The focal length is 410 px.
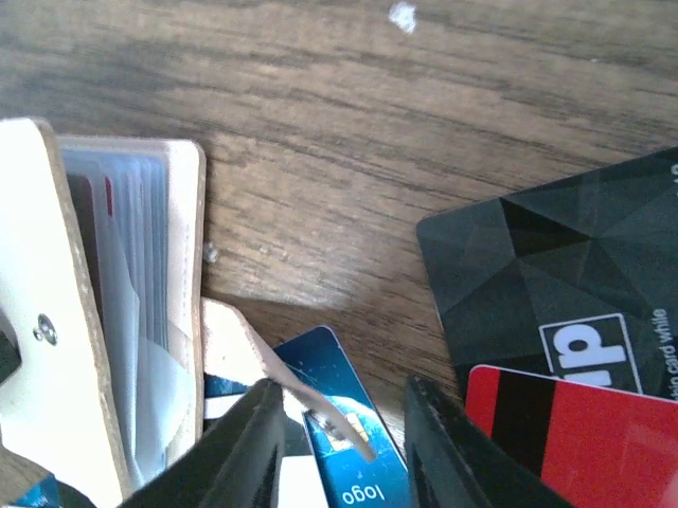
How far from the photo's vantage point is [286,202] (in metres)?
0.10

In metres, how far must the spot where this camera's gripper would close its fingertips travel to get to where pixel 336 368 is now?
0.01

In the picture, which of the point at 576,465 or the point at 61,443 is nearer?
the point at 576,465

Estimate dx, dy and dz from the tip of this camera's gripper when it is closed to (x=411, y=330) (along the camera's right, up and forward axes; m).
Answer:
(0.016, 0.017, 0.000)

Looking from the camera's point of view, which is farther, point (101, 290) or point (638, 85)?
point (101, 290)

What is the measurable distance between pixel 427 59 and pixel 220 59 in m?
0.05

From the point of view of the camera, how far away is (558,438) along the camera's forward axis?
3.38 inches

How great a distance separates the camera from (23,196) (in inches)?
3.57

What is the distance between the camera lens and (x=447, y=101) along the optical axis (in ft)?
0.28

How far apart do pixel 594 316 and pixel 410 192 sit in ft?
0.14

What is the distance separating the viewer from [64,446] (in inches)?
4.56

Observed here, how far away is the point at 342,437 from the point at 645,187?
0.09m

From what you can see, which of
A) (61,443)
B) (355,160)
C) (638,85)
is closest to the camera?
(638,85)

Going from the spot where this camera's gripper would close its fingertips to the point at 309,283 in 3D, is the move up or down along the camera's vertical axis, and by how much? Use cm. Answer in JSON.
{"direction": "up", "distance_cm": 2.7}

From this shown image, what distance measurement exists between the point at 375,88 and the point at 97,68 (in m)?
0.08

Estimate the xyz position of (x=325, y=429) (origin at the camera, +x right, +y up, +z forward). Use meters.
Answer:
(-0.003, -0.045, 0.106)

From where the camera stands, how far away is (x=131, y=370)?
10.2cm

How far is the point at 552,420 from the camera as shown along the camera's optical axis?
0.282ft

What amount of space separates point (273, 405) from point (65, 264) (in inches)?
2.18

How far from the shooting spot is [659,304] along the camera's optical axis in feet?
0.25

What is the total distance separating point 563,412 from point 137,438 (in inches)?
4.02

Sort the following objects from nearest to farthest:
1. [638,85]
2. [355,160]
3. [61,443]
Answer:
1. [638,85]
2. [355,160]
3. [61,443]

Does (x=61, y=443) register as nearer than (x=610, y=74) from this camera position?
No

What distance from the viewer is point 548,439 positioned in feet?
0.28

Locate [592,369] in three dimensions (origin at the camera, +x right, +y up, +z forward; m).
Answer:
(0.051, -0.023, 0.082)

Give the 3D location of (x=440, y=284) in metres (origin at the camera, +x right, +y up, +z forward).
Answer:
(0.023, -0.007, 0.091)

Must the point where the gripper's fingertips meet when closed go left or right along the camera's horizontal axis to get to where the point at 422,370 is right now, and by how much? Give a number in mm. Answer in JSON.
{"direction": "right", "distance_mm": 18}
